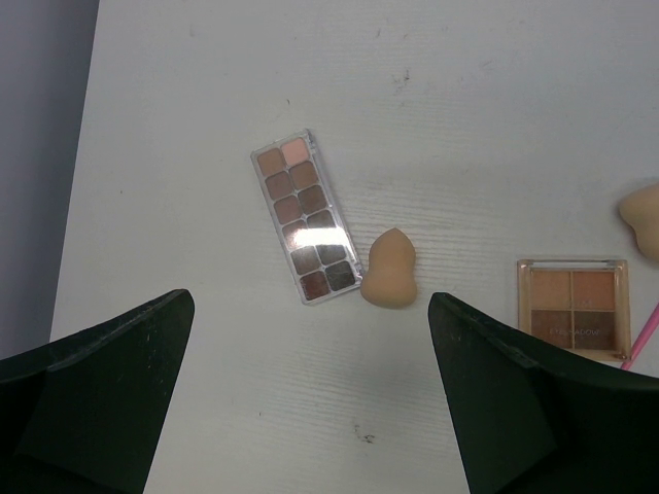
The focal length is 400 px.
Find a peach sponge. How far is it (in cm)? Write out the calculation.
Location: (390, 270)
Edge pixels: (389, 230), (389, 308)
Span in the image = 308 - 230 = 78 px
True span ≈ 5.4 cm
Depth = focal length * true span / span in the image = 400 * 5.4 / 78 = 27.7 cm
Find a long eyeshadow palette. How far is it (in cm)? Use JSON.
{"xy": [306, 230], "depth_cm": 31.1}
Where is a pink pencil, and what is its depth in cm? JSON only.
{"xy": [644, 333], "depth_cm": 26.3}
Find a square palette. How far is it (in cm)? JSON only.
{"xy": [574, 301], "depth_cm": 26.9}
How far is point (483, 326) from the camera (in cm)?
10.6
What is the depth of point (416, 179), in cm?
30.1
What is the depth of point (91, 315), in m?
0.344
